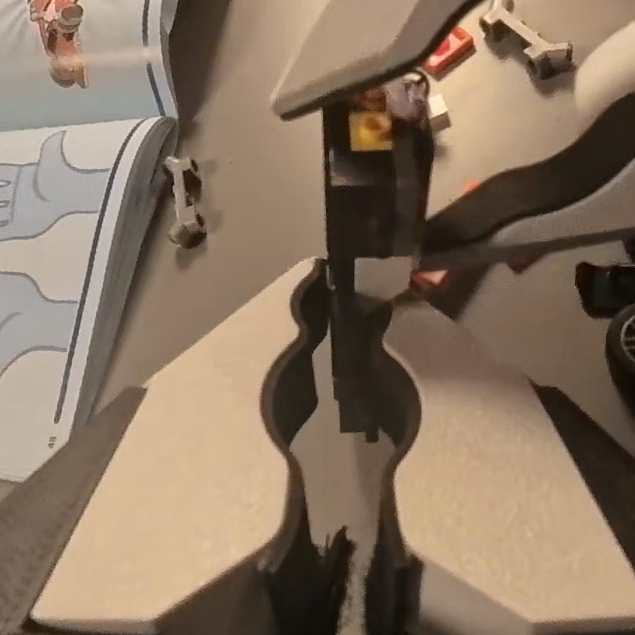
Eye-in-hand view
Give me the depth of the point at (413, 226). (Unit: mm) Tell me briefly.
The point at (413, 226) is at a depth of 100mm.
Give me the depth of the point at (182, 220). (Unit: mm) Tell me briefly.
The point at (182, 220) is at a depth of 210mm.
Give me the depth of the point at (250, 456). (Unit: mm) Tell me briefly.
The point at (250, 456) is at a depth of 84mm.
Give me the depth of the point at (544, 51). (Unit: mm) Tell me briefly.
The point at (544, 51) is at a depth of 182mm.
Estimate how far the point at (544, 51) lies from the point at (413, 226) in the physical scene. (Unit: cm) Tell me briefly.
Between the point at (413, 226) and the point at (544, 51), the distance is 11.5cm.
